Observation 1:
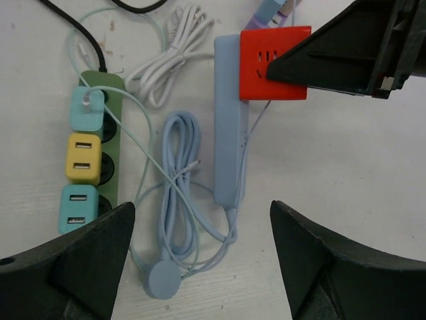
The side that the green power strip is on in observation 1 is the left.
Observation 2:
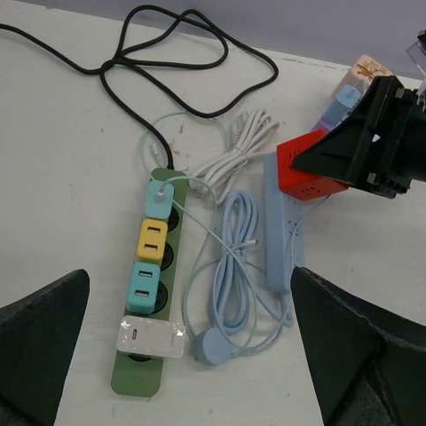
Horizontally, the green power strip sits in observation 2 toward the left.
